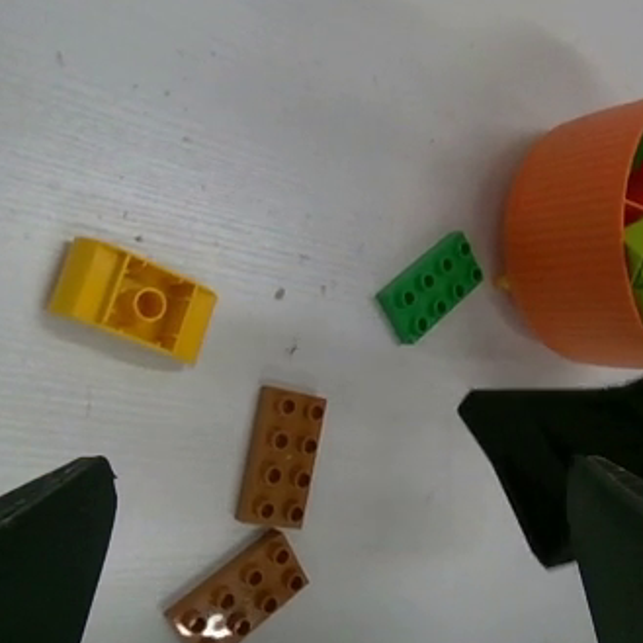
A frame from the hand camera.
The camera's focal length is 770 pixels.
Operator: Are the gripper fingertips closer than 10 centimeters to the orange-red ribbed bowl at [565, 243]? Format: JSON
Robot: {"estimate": false}
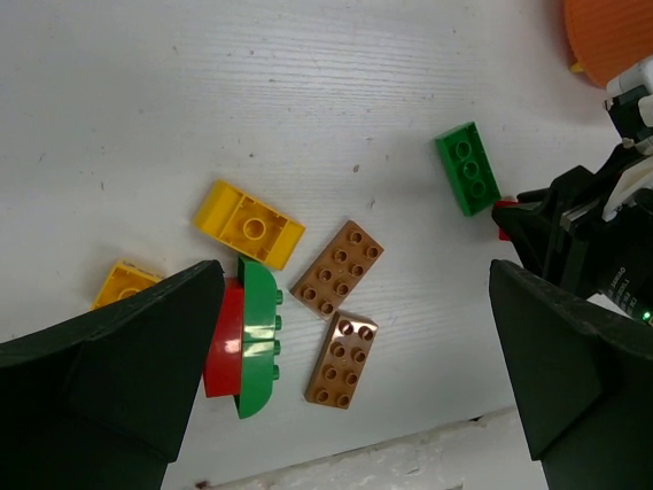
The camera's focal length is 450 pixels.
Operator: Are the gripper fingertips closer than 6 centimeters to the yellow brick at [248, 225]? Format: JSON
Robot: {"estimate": false}
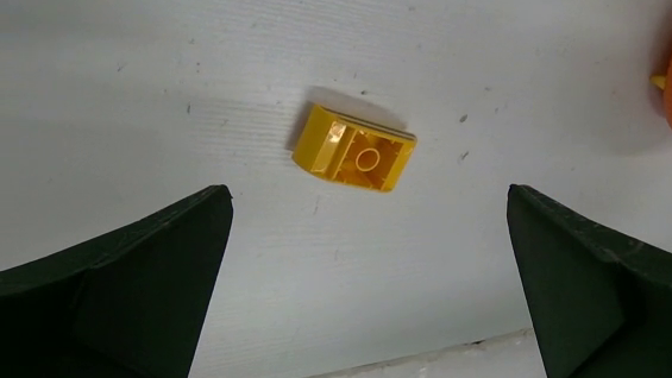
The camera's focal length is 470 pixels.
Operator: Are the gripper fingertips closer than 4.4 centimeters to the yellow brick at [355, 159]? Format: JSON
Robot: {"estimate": false}
